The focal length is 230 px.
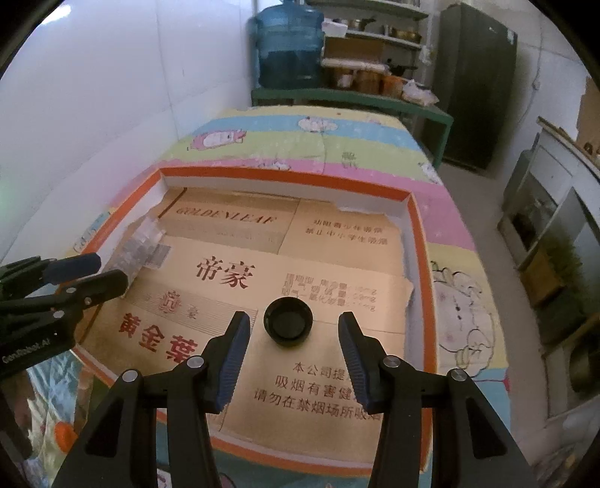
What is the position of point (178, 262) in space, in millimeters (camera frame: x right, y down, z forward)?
(-101, 5, 180)

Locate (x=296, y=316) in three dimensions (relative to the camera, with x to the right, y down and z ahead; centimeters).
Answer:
(0.0, 3.7, 14.0)

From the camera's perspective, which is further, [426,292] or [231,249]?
[231,249]

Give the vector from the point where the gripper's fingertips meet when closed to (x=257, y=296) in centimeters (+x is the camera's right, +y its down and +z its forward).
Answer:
(-2.8, -0.8, 3.2)

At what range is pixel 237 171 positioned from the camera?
233 mm

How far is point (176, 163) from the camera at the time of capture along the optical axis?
323 mm

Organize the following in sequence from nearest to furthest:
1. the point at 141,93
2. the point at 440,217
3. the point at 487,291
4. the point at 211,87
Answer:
the point at 487,291, the point at 440,217, the point at 141,93, the point at 211,87

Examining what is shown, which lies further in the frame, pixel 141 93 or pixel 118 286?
pixel 141 93

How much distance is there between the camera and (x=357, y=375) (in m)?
0.080

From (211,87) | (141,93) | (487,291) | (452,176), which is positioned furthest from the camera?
(452,176)

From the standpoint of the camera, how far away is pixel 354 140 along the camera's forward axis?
369 mm

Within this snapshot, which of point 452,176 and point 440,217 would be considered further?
point 452,176

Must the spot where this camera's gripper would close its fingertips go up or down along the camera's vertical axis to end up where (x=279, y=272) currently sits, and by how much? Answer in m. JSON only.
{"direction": "up", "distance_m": 0.025}

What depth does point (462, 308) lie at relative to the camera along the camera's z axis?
156 millimetres

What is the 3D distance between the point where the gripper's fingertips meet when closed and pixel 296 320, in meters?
0.011

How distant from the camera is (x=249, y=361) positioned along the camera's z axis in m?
0.134

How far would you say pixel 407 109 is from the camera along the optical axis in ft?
2.206

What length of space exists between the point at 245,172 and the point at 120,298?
0.178 m

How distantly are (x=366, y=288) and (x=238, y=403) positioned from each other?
118mm

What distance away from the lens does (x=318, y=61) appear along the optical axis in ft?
2.199

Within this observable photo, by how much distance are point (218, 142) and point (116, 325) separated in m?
0.349

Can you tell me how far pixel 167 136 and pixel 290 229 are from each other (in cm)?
38.5

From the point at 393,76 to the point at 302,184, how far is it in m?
0.878

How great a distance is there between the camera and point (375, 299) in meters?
0.158

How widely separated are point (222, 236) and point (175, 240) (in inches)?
1.89

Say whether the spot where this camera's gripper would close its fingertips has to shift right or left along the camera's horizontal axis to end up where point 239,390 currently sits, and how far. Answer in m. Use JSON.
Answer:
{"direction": "left", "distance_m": 0.036}

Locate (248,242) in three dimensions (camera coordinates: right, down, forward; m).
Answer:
(-0.040, -0.012, 0.195)
